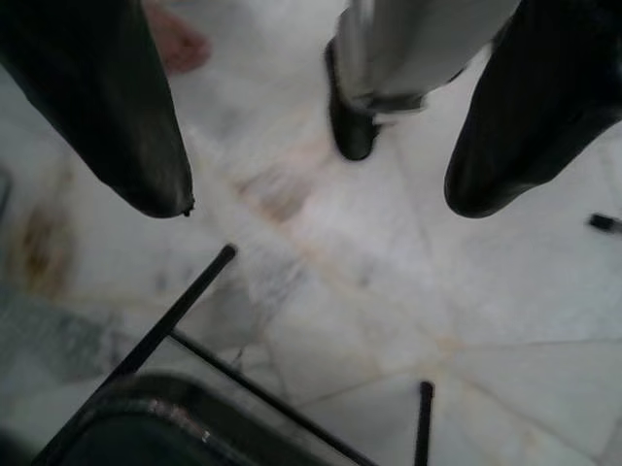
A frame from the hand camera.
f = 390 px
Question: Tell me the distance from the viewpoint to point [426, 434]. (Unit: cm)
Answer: 51.9cm.

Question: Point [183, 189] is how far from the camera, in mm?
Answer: Somewhere near 93mm.

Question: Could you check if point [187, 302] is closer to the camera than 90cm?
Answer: yes

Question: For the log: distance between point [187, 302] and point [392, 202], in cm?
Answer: Around 34.1cm, point to point.

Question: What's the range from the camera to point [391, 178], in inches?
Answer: It's about 24.0in away.

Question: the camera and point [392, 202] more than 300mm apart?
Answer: yes

